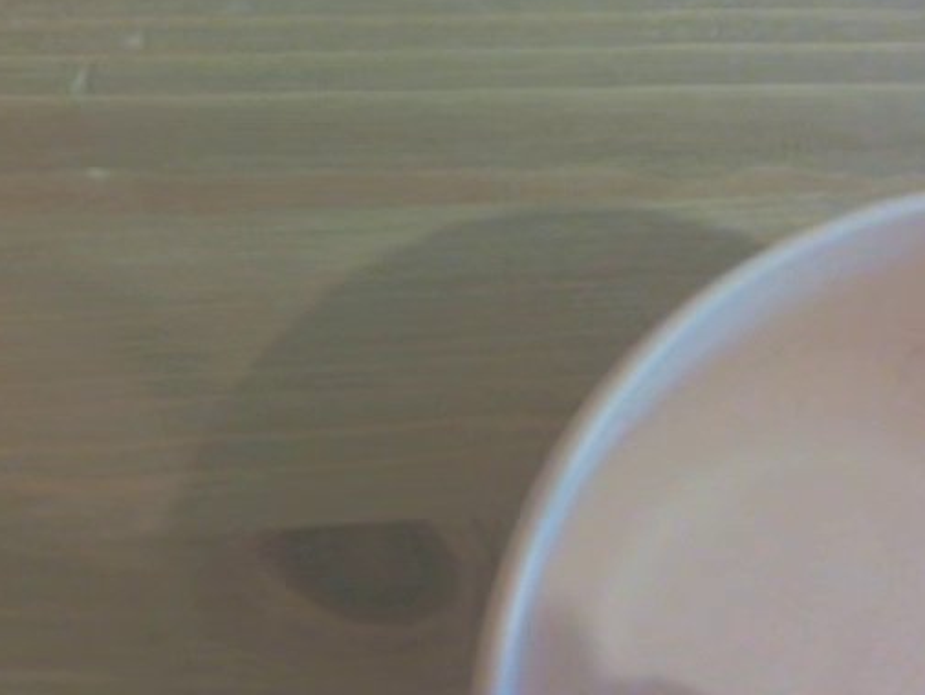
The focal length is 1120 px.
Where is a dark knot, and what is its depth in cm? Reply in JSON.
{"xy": [363, 567], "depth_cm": 17.5}
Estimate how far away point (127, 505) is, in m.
0.174
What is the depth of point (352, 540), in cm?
17.6
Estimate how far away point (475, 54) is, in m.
0.198
